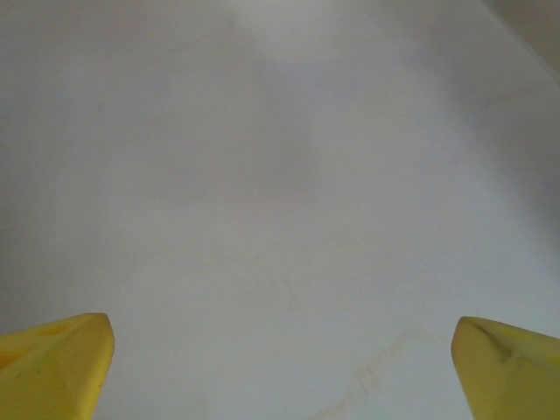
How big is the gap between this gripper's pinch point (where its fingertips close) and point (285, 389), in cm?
6.8

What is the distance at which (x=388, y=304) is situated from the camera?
0.166 metres

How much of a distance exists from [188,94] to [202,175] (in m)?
0.078

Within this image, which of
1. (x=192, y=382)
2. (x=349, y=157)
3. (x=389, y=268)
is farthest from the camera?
(x=349, y=157)

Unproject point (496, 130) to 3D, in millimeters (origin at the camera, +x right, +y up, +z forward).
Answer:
(148, 54, 231)

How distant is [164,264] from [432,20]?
0.311 metres

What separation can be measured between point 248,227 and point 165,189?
5.6 cm

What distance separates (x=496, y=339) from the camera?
0.253 ft

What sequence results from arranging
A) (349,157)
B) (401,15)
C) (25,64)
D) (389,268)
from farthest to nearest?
(401,15) > (25,64) > (349,157) > (389,268)

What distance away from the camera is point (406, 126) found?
9.18 inches

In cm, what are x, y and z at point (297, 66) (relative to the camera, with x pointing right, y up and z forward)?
(1.5, 11.4, 27.1)

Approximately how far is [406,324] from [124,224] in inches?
6.14

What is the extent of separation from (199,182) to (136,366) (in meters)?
0.104

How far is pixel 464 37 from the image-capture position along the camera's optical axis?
294 mm

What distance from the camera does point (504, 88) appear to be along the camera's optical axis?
0.838ft

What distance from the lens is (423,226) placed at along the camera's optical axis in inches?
7.50

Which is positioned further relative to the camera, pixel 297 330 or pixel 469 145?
pixel 469 145

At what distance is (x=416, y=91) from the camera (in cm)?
25.4

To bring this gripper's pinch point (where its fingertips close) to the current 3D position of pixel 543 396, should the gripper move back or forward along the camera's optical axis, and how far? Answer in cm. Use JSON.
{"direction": "back", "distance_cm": 3.0}

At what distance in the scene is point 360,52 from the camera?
280mm

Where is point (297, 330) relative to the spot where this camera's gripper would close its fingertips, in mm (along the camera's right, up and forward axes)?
(8, -22, 66)

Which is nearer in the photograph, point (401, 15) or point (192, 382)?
point (192, 382)

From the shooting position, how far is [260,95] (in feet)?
0.822

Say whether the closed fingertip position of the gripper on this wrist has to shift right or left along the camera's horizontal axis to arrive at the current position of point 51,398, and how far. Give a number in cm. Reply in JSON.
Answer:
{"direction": "left", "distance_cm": 4.9}

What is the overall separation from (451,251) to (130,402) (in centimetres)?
16.9

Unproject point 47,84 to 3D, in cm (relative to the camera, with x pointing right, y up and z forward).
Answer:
(-17.6, 9.6, 25.9)
